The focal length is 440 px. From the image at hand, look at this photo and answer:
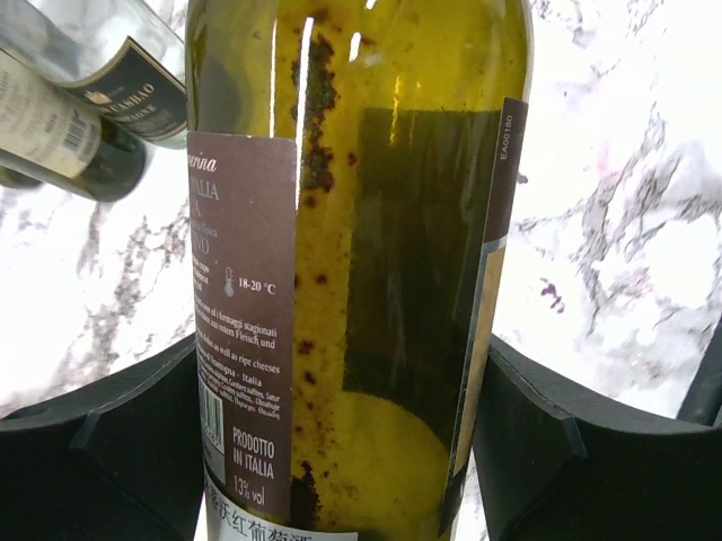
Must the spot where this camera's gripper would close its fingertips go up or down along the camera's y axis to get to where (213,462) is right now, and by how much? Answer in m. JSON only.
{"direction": "down", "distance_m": 0.024}

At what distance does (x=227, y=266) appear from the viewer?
0.083m

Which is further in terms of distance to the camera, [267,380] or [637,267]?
[637,267]

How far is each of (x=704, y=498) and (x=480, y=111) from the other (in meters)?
0.062

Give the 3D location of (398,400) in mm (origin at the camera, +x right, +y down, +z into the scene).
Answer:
(7, 24, 87)

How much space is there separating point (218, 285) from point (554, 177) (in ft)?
0.899

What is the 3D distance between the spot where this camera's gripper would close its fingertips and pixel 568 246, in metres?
0.202

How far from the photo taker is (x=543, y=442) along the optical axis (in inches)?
2.99

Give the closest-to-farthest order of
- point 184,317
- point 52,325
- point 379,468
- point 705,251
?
point 379,468
point 705,251
point 184,317
point 52,325

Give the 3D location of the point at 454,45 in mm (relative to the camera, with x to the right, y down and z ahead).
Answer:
(14, -37, 71)

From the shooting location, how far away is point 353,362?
0.082m

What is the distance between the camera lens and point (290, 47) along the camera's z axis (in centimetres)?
6.9

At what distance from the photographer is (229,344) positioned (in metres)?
0.087

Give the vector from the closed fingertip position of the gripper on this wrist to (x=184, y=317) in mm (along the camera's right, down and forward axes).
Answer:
(-139, 15, 208)

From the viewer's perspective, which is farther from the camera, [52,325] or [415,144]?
[52,325]

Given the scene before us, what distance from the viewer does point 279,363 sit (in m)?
0.083

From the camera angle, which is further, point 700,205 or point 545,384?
point 700,205

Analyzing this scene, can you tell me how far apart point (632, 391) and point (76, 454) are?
0.290 metres

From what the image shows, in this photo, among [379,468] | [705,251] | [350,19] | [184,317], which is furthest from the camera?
[184,317]

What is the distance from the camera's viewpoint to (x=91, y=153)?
13.46 inches

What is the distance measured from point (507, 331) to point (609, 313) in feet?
0.208

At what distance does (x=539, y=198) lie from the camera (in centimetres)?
29.9

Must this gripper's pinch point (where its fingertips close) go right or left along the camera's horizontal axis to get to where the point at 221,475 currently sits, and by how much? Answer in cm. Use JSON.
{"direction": "left", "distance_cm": 2.5}

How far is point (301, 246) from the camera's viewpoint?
0.250ft

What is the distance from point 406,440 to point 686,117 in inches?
12.19

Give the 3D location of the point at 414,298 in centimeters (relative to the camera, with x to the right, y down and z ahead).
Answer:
(0.9, 0.4, 8.1)

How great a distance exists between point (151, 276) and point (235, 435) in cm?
32.1
